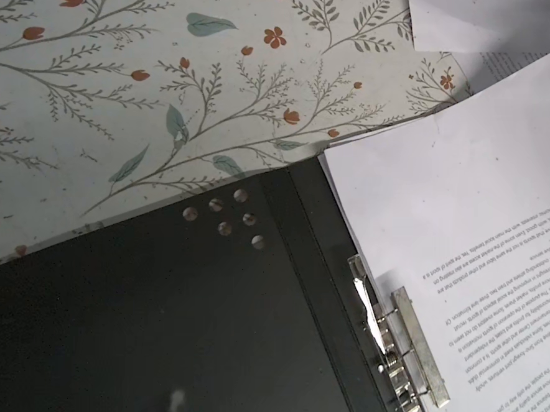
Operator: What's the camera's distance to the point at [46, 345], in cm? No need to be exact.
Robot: approx. 26 cm
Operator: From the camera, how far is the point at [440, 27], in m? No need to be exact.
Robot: approx. 0.33 m
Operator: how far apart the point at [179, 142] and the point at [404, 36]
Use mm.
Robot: approx. 193 mm
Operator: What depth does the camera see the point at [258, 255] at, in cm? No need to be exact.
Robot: approx. 27 cm
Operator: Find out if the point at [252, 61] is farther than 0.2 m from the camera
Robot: yes
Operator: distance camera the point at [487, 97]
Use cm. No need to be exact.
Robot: approx. 31 cm
